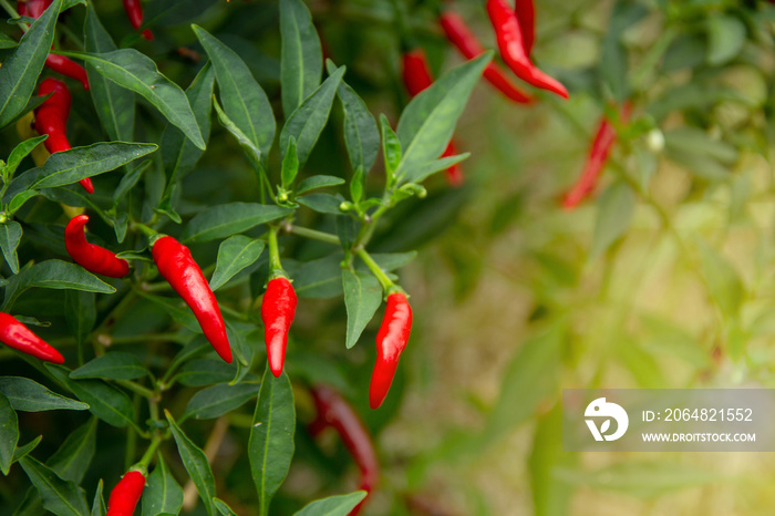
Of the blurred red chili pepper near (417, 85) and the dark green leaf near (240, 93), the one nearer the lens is the dark green leaf.
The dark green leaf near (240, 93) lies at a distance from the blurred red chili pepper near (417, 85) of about 5.0 in.
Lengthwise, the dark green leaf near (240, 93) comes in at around 2.0 in.
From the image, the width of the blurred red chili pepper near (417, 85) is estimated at 0.4 in.
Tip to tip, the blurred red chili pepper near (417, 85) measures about 2.6 in.
